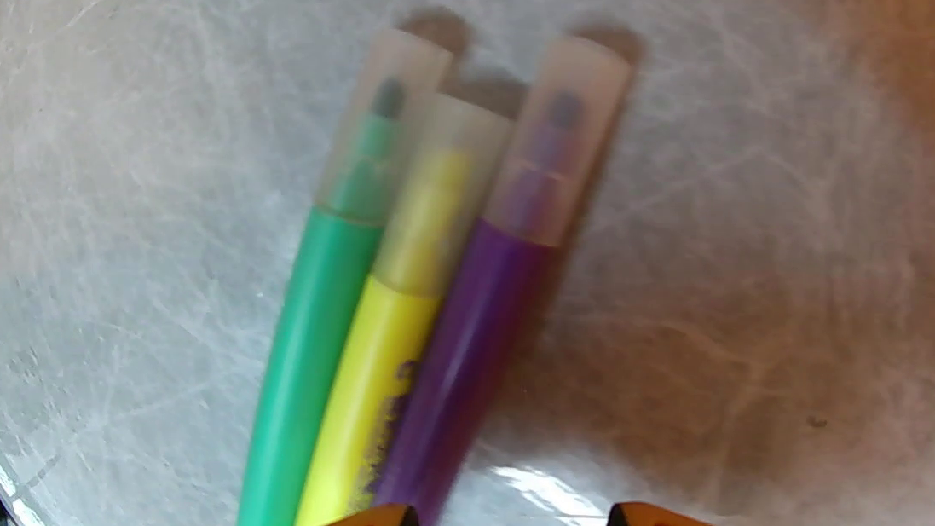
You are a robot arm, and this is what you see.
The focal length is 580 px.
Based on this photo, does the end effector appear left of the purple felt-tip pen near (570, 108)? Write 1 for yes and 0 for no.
1
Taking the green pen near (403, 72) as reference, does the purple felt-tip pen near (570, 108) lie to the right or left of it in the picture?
right
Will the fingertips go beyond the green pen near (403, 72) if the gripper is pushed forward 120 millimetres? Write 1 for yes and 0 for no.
1
